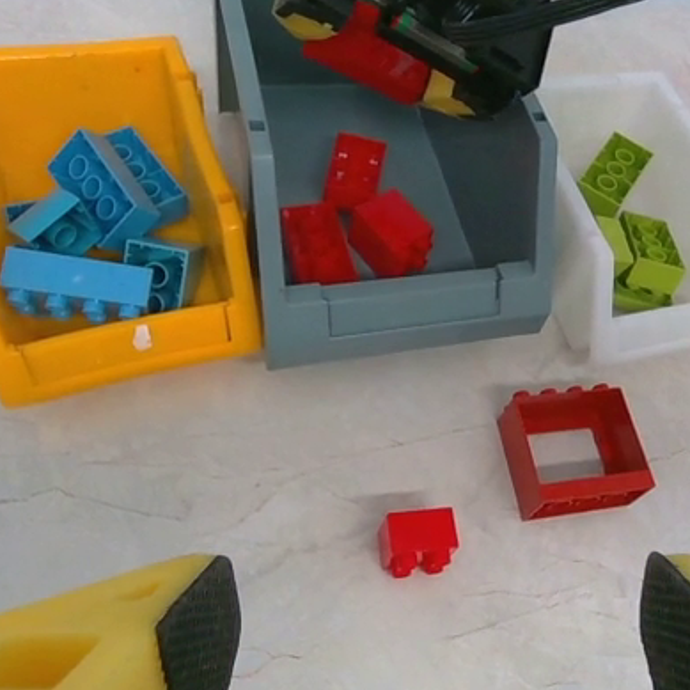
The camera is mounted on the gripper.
Quick one: fingertip distance to the orange-yellow bin at 9,101?
a: 55 centimetres
b: 27 centimetres
c: 39 centimetres
c: 39 centimetres
Is the target, the white bin at 687,187, left or right of where the fingers are?
a: right
b: left
a: right
Under 30 centimetres from my fingertips to the small red lego at 419,536?
a: Yes
b: No
a: Yes
